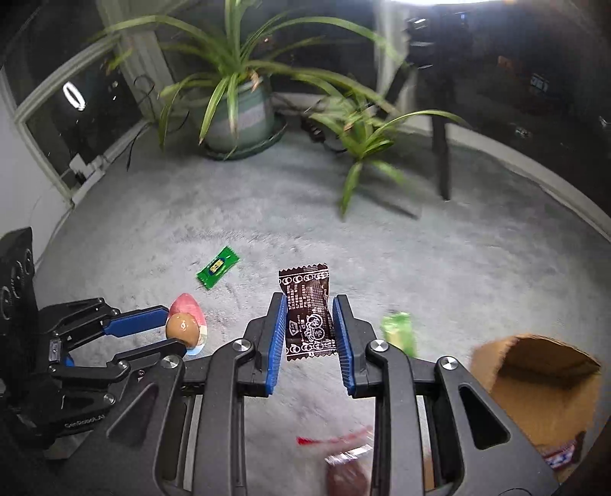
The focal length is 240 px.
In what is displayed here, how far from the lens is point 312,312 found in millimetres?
121

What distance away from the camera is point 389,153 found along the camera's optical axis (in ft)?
1.005

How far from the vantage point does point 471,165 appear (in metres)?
0.276

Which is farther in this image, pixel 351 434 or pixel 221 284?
pixel 221 284

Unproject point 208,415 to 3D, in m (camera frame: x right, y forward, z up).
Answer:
(-0.026, 0.046, -0.046)

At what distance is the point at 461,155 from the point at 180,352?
41.8cm

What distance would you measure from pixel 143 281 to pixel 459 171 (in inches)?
17.90

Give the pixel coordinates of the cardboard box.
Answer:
[542, 385]

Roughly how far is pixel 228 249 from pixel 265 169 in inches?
5.31

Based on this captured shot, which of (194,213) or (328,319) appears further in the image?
(194,213)

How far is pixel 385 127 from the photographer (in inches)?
8.08

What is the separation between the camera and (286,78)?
40.5 cm

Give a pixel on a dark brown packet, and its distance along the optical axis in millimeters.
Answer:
[308,316], 120 millimeters

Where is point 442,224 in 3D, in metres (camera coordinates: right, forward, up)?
(0.151, 0.231, 0.019)

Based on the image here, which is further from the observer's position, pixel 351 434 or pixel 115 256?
pixel 115 256

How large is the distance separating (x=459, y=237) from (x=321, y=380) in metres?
0.202

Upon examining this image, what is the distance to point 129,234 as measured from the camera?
0.301 m

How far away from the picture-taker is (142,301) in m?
0.231

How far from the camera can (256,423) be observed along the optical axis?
15.1 centimetres
